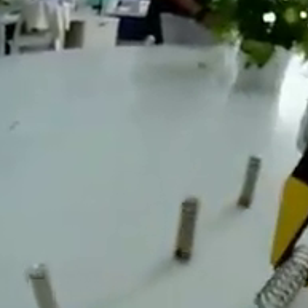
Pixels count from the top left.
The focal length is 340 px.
Can you estimate how far the spring seen at (286, 279) is from the spot at pixel (246, 75) in centimeters? Format: JSON
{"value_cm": 75.5}
what depth is the spring seen at (286, 279) at
(Unit: centimeters) Format: JSON
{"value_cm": 14.9}
How far is the spot at pixel (299, 34) away from the spot at pixel (149, 158) in centimeters? Format: JSON
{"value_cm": 58.6}
